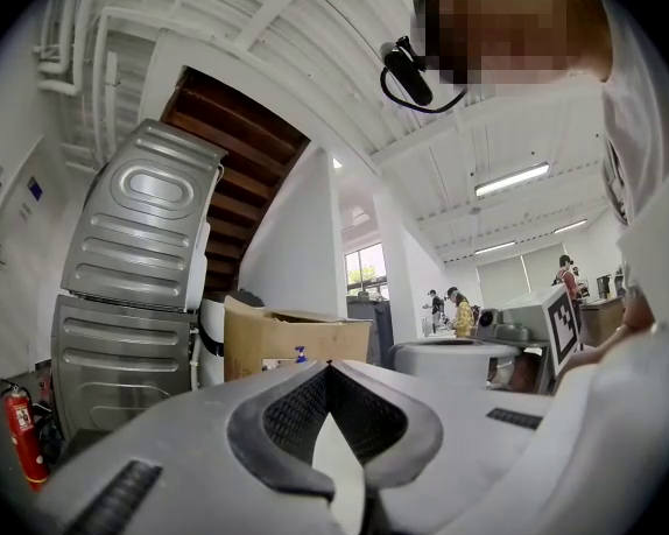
the point at x=452, y=276 or the point at x=343, y=142 in front = the point at x=343, y=142
the point at x=265, y=133 range from camera = 1.3 m
z offset the point at x=430, y=191 from the point at x=437, y=132 = 1.1 m
viewer distance to the point at x=316, y=349 = 0.6 m
measured depth of the point at x=458, y=351 = 0.1 m
